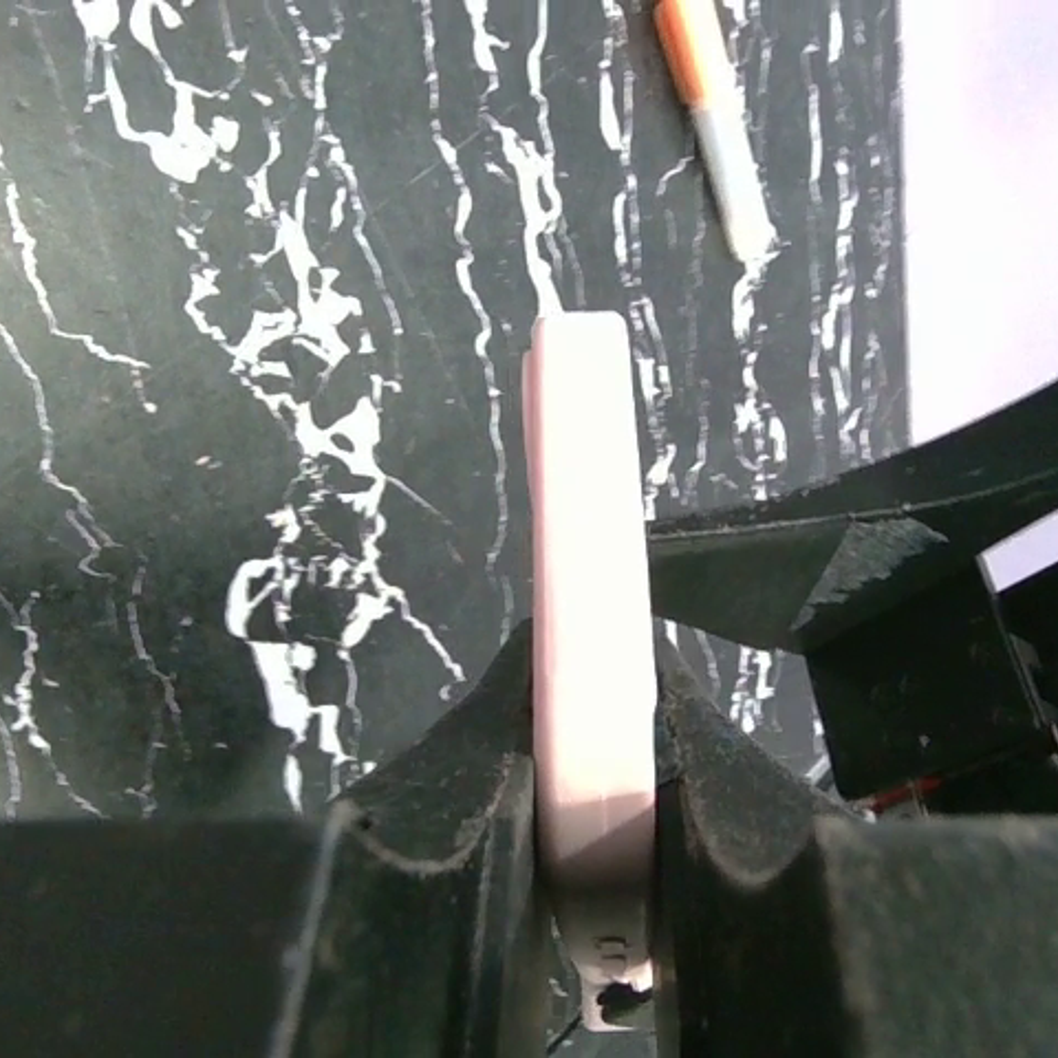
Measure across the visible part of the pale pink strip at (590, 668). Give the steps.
Real size ≈ 1.3 cm
Edges: (535, 670), (654, 667)
Size in pixels = √((654 − 535)² + (670 − 667)²) = 119 px
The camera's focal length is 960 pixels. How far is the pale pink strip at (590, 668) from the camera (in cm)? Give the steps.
Distance = focal length × real size ÷ size in pixels = 960 × 1.3 ÷ 119 = 10.5 cm
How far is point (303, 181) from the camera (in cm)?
24.8
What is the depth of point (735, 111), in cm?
40.3
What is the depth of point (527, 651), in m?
0.129
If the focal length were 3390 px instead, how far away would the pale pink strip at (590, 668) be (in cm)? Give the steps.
Distance = focal length × real size ÷ size in pixels = 3390 × 1.3 ÷ 119 = 37.0 cm
